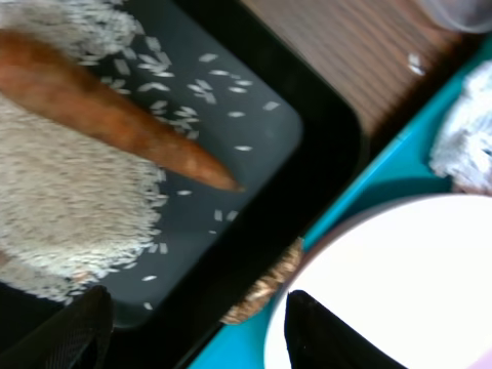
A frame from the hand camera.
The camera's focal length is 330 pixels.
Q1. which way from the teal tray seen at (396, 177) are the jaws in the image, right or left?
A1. left

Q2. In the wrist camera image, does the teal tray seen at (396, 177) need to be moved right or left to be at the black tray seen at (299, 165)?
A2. left

